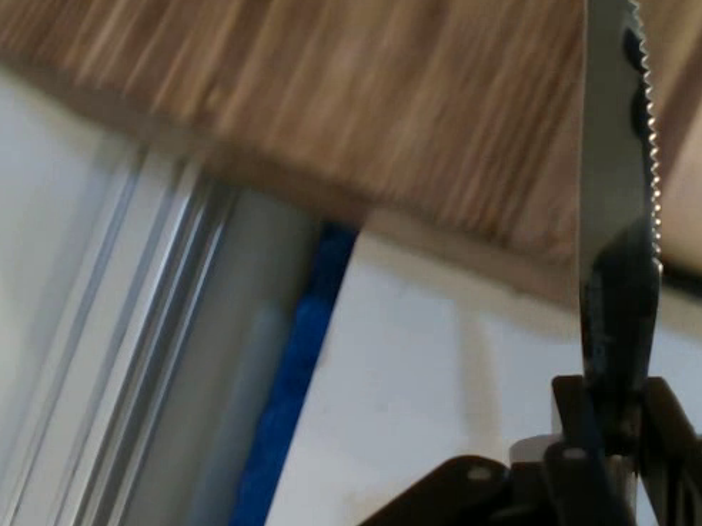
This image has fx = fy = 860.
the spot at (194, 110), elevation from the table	13.2 centimetres
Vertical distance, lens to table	47.5 centimetres
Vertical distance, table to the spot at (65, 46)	12.8 centimetres
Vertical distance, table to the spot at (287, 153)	13.3 centimetres
